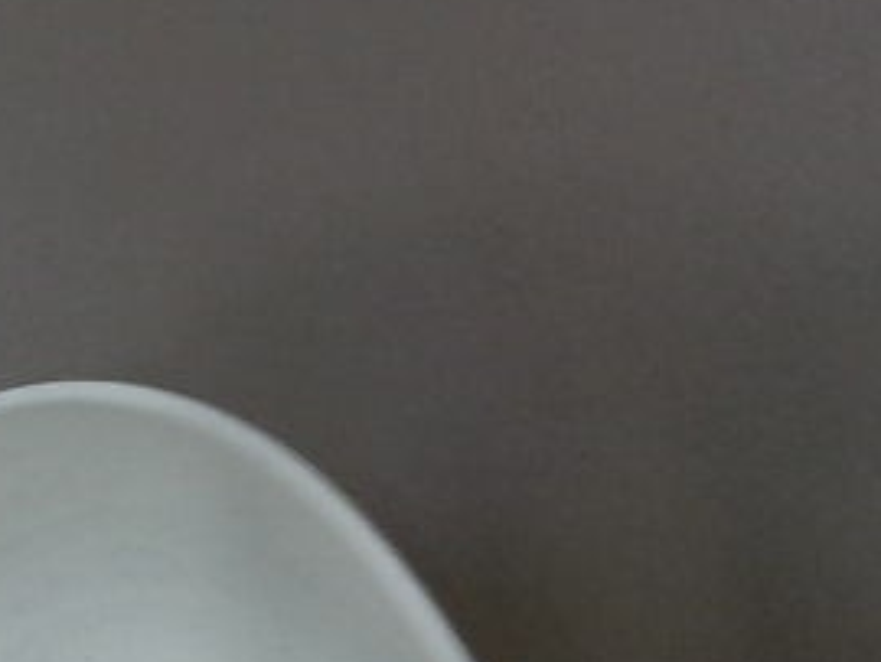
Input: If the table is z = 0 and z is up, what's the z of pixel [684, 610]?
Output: 0.0 centimeters
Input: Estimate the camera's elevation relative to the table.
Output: 20.0 centimeters
